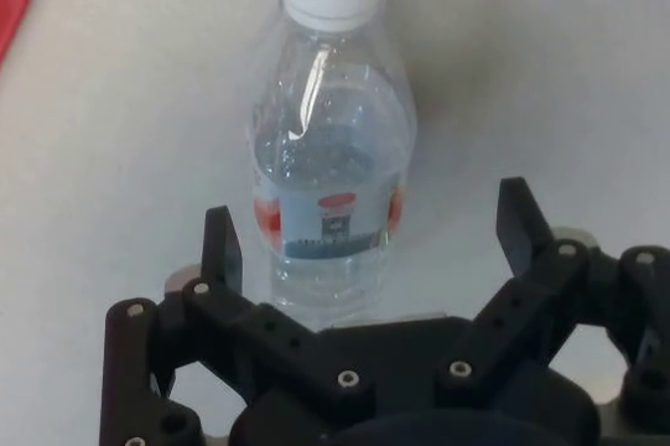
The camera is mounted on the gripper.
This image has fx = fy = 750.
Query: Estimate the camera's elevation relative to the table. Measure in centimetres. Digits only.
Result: 23.1
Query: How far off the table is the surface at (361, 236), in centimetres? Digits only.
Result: 6.1
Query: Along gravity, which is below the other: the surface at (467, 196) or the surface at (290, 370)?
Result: surface at (467, 196)
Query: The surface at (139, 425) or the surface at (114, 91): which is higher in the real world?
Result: surface at (139, 425)
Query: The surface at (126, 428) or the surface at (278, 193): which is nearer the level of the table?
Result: surface at (278, 193)
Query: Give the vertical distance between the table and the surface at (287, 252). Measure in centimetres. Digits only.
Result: 6.2
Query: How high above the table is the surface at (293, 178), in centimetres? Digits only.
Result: 6.0
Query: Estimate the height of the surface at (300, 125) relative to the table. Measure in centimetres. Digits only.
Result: 5.3
